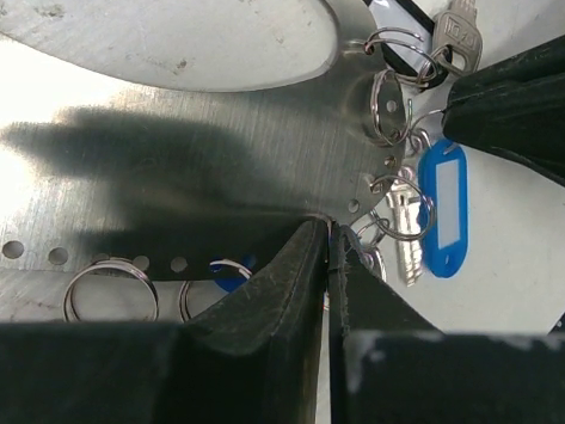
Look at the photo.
Q1. From which side should air be blown at the black-tagged key at 392,12 to move it away from the photo's middle, left or right?
A1. Left.

Q2. Would the blue-tagged key at 443,203 have a smaller row number than the black-tagged key at 392,12 in an image array where row 0 is the top?
A2. No.

Q3. Rotating the image by a half turn, which half holds the blue-tagged key at 443,203, right or left?
A3. Left.

